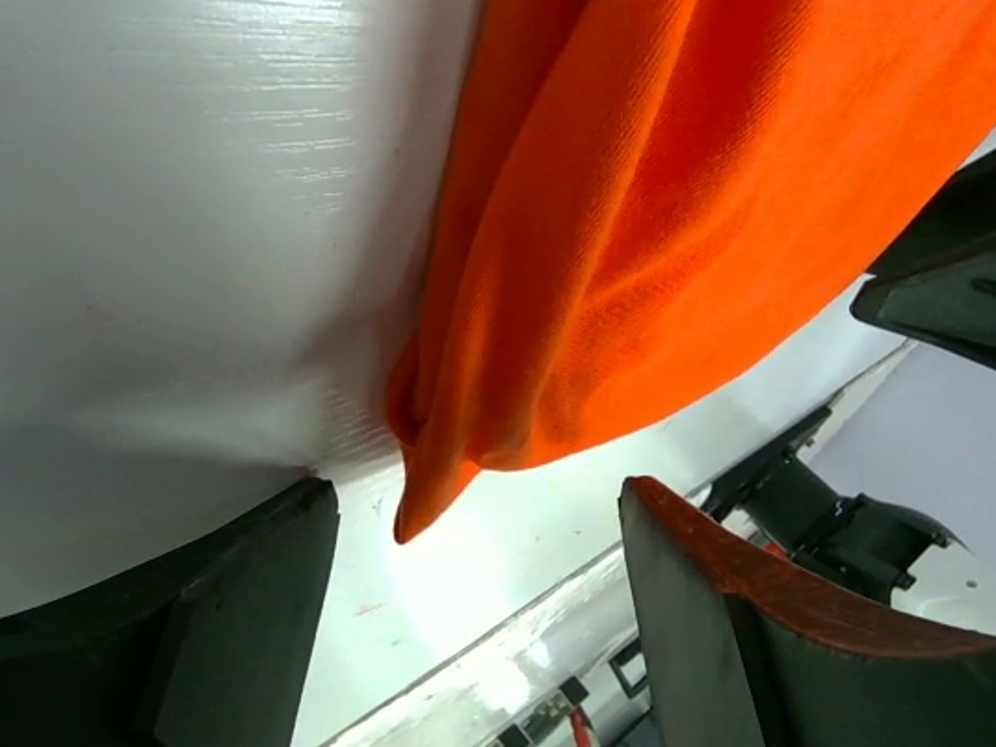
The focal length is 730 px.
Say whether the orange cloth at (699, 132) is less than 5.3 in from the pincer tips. Yes
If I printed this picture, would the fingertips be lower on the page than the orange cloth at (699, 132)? Yes
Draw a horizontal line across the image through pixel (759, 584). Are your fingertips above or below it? Above
